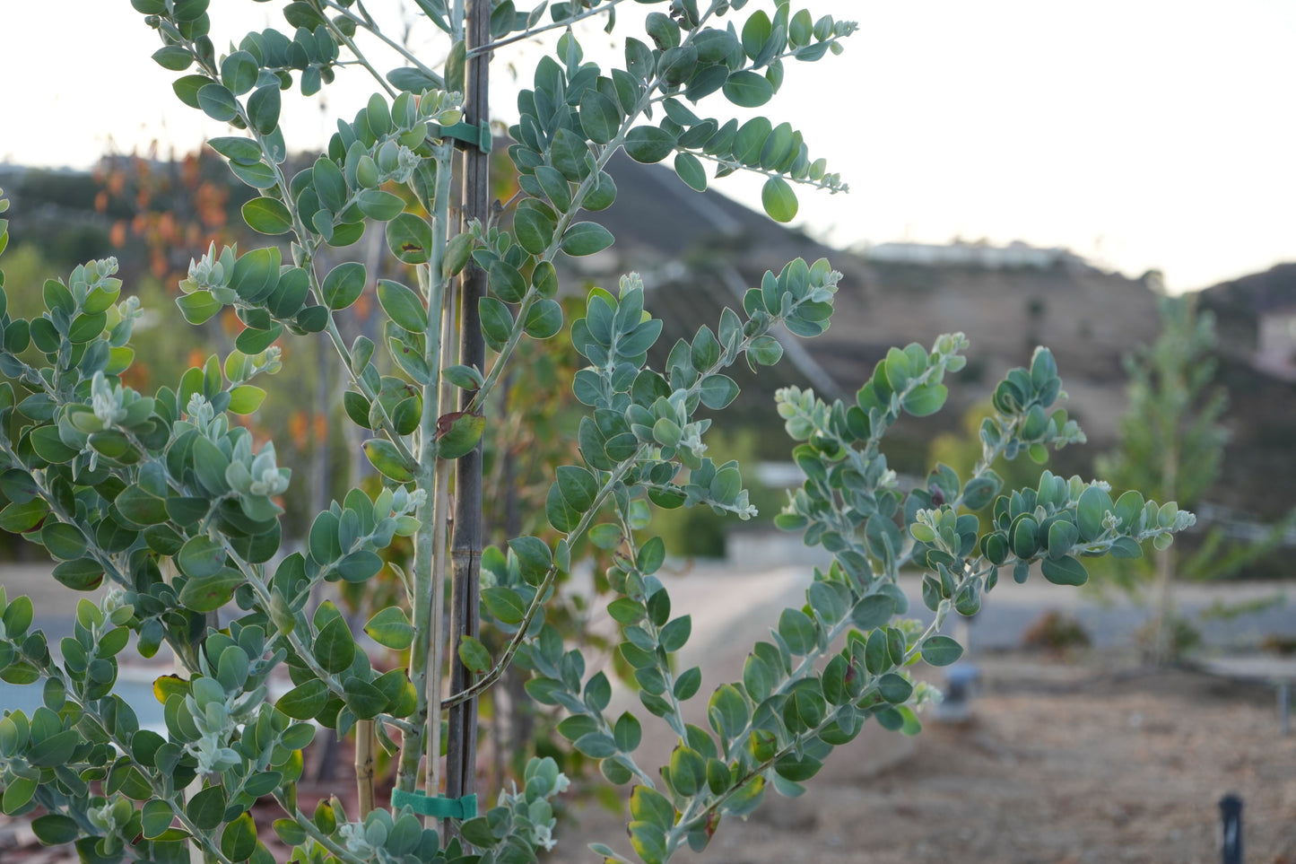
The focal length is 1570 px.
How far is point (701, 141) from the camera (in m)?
0.988
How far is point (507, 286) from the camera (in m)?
0.975
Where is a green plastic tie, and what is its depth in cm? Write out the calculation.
Location: (436, 805)
Edges: (392, 798), (476, 809)
Span in pixels = √((476 - 392)² + (809 - 798)²) = 85 px
True span ≈ 5.3 cm
Distance = focal length × true span / span in pixels = 1570 × 5.3 / 85 = 97.9 cm
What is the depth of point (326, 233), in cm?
95.9
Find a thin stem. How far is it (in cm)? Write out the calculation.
Location: (433, 489)
Edges: (413, 790), (443, 142)
Span in pixels = √((443 - 413)² + (790 - 142)²) = 649 px
True span ≈ 40.3 cm
Distance = focal length × true span / span in pixels = 1570 × 40.3 / 649 = 97.5 cm
